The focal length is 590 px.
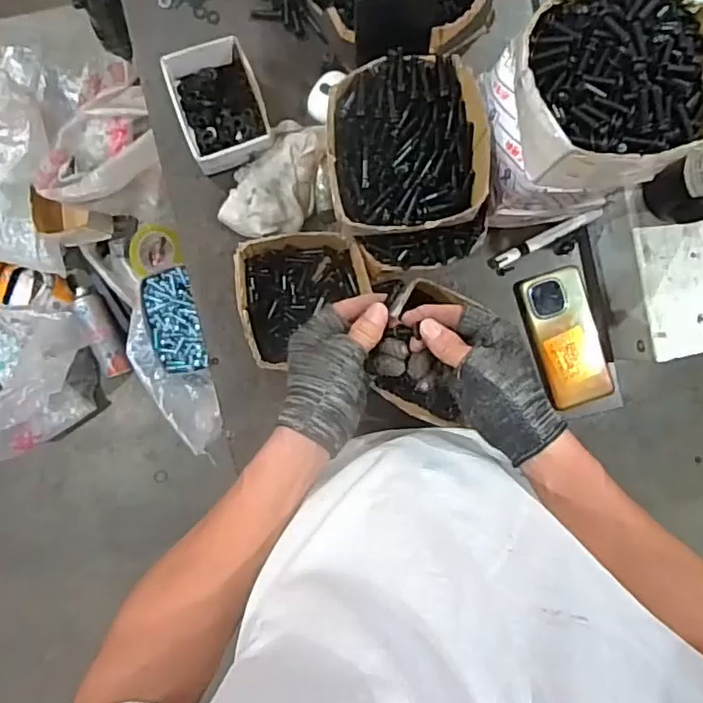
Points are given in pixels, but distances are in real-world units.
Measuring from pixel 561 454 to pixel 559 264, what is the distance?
1.091ft

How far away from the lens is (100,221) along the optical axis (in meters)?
1.166

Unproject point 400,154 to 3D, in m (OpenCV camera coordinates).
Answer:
(0.048, -0.194, 0.580)

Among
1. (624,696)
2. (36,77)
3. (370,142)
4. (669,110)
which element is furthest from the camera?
(36,77)

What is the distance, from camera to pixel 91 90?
1.140 metres

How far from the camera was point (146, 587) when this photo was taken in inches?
16.26

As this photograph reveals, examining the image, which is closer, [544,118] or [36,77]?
[544,118]

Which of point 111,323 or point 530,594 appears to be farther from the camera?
point 111,323

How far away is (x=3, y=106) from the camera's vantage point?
1.147m

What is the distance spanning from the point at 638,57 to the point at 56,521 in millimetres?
1425

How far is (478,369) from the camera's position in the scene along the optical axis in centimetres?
45.5

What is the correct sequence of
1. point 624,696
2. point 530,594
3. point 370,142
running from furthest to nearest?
1. point 370,142
2. point 530,594
3. point 624,696

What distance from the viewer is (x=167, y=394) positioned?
1036mm

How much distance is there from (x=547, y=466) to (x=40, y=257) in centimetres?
113.0

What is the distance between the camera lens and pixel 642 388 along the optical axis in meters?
1.488

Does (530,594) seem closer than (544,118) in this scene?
Yes

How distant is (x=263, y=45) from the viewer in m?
0.698

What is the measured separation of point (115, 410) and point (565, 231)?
1045mm

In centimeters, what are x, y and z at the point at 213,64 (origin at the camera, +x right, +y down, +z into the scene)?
(-15.5, -32.3, 66.3)

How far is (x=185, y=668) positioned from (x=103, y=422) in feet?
3.395

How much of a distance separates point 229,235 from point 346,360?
30.8 centimetres

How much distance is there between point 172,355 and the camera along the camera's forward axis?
39.11 inches

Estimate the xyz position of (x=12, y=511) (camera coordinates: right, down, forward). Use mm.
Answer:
(-786, 371, 1366)
